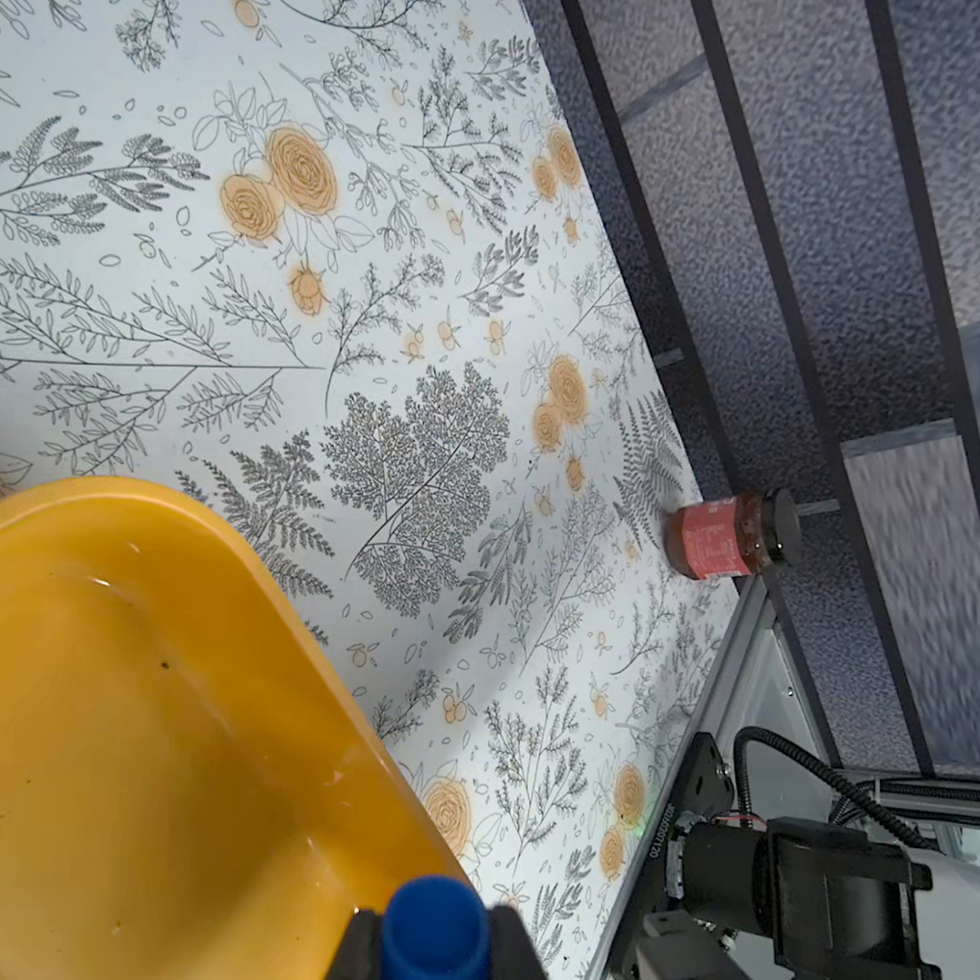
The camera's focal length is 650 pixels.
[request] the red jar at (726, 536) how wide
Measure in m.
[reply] ~0.054 meters
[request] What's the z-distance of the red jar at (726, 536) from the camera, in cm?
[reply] ~48.1 centimeters
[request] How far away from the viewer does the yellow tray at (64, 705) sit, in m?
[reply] ~0.212 meters
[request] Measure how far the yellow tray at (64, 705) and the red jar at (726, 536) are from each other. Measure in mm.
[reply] ~439 millimeters
